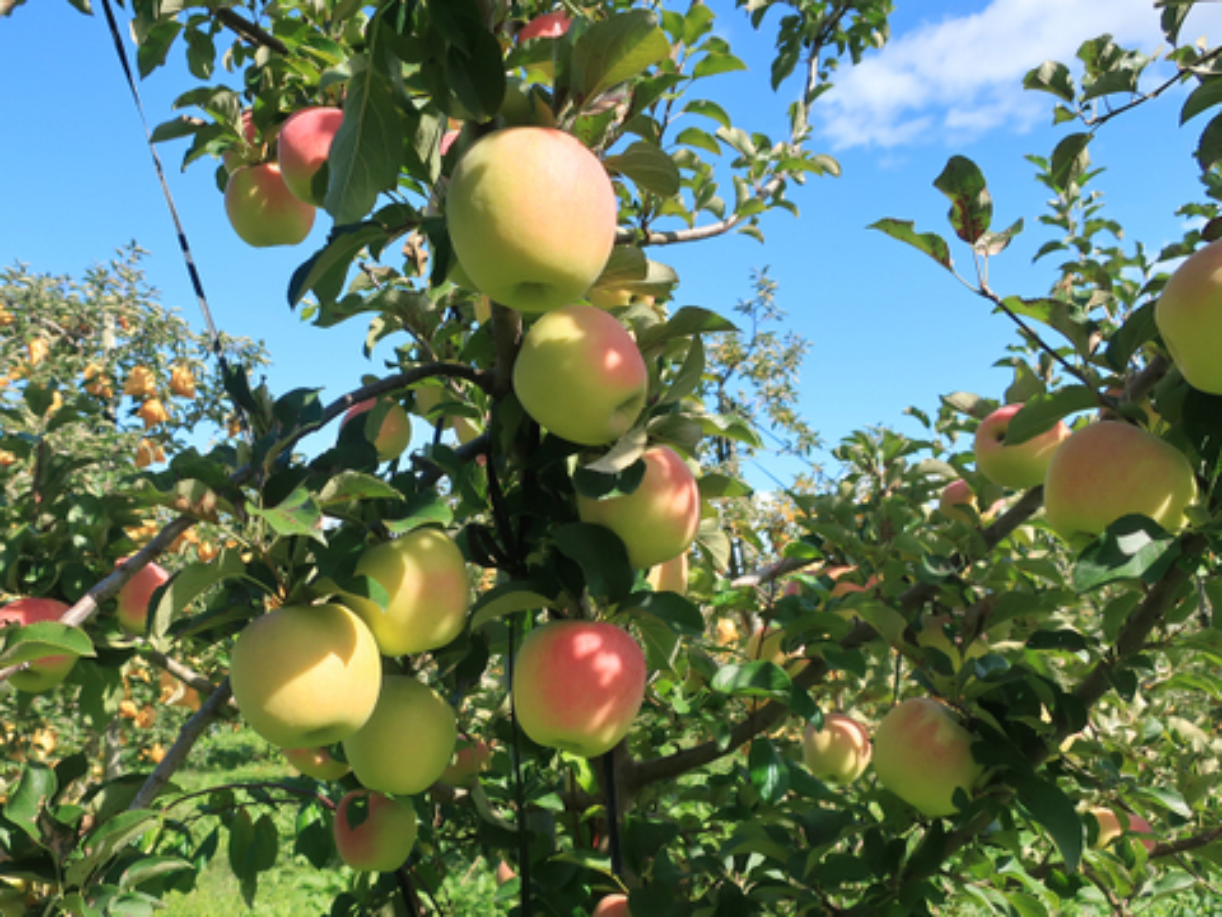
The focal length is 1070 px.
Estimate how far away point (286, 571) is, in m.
0.58
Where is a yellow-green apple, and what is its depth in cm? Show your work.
Location: (530, 217)
Endpoints: (512, 128), (548, 309)
Size in pixels = sqrt((548 - 512)**2 + (309 - 128)**2) = 185 px
Physical size ~ 8.4 cm
Distance = focal length * physical size / size in pixels = 1070 * 8.4 / 185 = 48.6 cm
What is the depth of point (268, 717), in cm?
54.0
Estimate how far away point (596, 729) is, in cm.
57.9
